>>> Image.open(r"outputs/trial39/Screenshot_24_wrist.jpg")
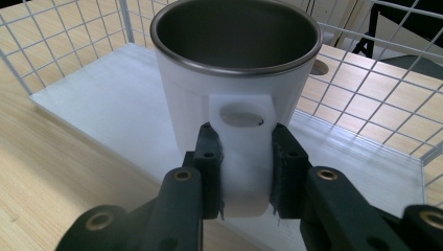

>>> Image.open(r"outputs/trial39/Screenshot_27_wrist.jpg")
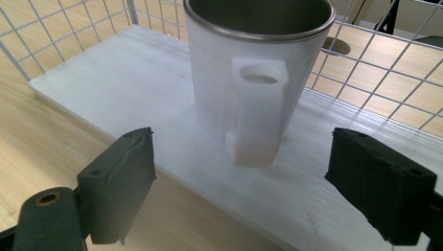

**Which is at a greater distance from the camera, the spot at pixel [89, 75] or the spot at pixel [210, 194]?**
The spot at pixel [89, 75]

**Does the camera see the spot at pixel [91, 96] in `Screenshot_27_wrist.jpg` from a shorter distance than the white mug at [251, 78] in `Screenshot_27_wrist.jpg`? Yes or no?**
No

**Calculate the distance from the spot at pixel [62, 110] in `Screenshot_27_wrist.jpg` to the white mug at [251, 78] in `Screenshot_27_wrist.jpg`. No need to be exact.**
21 centimetres

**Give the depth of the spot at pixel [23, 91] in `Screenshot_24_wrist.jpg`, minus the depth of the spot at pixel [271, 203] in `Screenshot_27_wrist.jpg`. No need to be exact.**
12 centimetres

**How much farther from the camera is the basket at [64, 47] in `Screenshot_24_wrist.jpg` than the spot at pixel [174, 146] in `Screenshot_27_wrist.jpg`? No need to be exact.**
17 centimetres

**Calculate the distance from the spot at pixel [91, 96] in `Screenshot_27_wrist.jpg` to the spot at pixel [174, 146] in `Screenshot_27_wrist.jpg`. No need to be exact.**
11 centimetres

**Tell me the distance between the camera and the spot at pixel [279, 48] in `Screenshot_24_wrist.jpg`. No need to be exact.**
17 centimetres

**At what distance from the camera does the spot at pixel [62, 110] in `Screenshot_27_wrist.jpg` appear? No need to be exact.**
23 centimetres

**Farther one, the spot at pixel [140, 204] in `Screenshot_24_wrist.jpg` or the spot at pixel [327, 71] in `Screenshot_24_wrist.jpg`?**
The spot at pixel [327, 71] in `Screenshot_24_wrist.jpg`

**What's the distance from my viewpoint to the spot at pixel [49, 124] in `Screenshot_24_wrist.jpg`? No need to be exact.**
25 centimetres

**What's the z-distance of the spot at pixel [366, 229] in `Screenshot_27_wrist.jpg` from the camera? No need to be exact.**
15 centimetres

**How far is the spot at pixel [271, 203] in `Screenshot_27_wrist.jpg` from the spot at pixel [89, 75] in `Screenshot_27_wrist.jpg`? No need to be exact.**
23 centimetres

